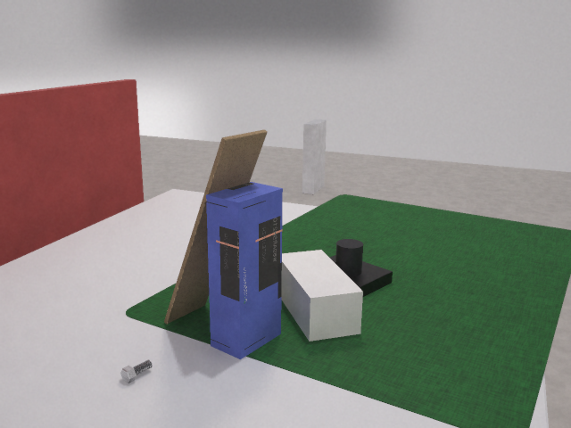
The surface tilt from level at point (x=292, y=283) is 89°.
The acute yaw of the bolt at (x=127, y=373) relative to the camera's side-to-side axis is 50°.
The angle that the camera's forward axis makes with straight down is 72°.
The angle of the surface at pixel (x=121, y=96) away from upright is 0°.
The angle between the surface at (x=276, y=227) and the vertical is 0°.
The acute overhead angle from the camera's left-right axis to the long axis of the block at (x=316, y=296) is 73°.
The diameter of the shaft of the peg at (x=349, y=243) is 1.3 inches.
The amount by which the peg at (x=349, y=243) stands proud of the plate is 1.4 inches.
